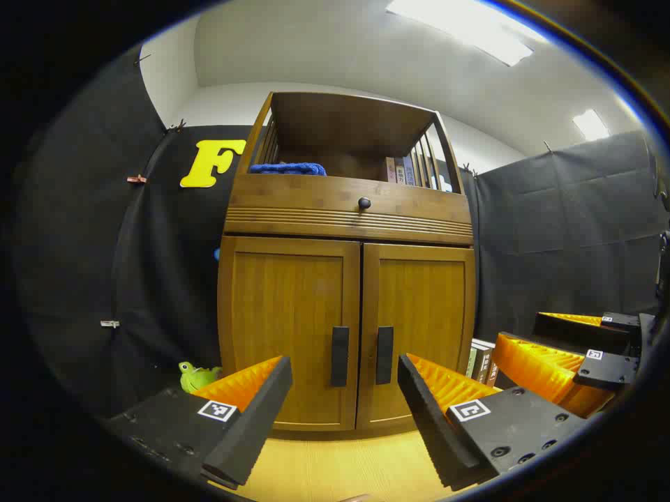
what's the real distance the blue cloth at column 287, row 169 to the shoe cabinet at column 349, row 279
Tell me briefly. ~13.4in
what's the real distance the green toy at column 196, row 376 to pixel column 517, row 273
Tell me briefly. ~57.6in
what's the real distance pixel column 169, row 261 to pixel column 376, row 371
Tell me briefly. ~35.0in
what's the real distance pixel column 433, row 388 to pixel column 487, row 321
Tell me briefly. ~49.1in
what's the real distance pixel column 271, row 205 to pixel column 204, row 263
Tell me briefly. ~22.2in
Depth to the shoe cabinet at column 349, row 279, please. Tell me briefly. Approximately 17.1in.
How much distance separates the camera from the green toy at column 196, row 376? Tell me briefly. Looks like 16.4in.
